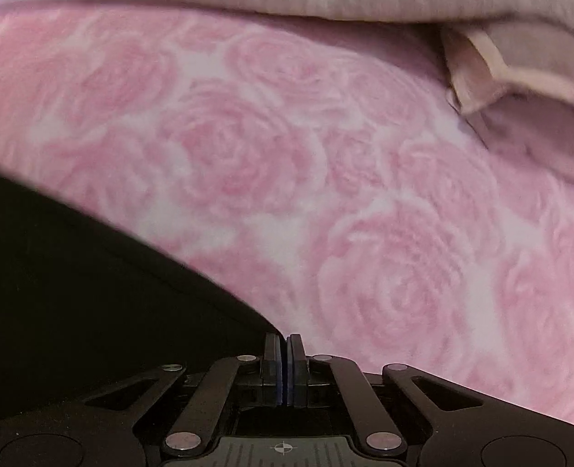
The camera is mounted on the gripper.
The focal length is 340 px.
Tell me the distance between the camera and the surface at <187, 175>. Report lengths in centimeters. 21.1
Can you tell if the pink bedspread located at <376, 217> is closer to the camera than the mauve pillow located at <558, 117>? Yes.
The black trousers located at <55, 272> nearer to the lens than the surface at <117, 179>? Yes.
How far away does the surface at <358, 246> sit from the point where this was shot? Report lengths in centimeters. 21.2
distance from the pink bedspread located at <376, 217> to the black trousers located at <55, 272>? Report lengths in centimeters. 19.8
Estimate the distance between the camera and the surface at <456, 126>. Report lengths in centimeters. 33.4
